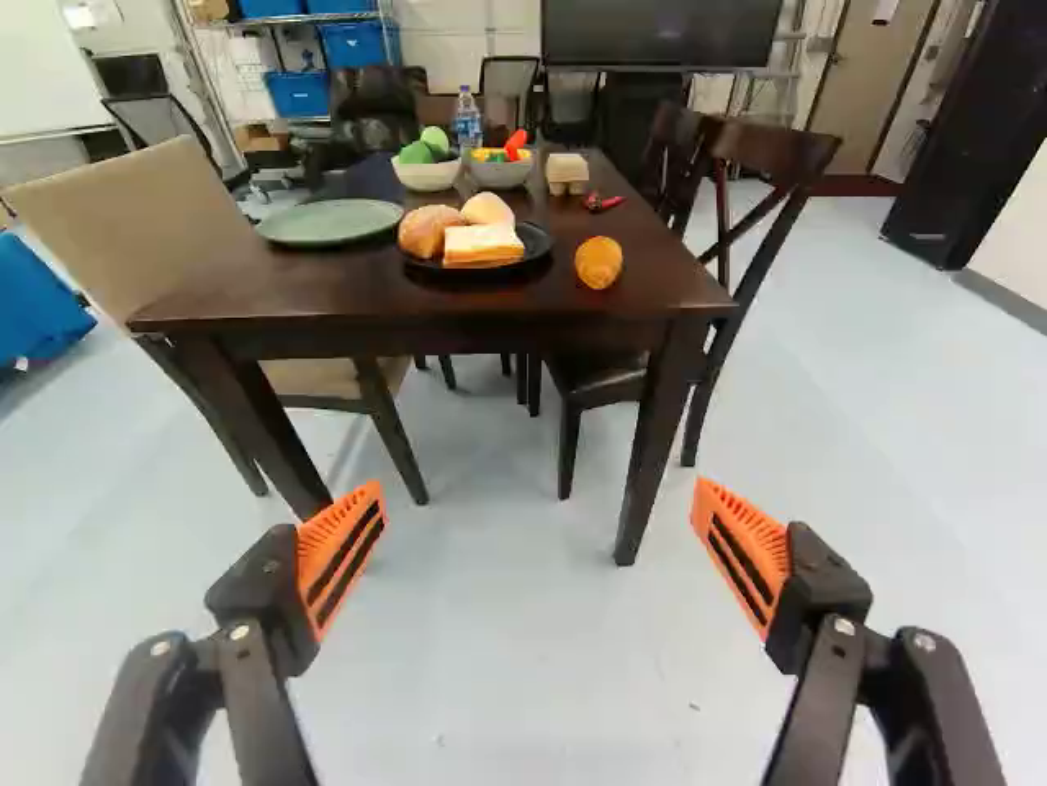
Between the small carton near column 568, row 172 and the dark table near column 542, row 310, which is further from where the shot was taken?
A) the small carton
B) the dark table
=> A
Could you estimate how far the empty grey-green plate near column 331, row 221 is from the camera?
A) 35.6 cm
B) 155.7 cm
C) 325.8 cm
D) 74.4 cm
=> D
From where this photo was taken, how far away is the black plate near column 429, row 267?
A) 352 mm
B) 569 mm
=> B
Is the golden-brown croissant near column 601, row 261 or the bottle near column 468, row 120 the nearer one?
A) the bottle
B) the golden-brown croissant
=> B
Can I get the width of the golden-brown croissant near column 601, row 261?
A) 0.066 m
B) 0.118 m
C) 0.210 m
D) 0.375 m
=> A
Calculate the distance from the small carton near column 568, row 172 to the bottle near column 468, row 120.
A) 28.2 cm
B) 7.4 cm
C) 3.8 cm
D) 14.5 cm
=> A
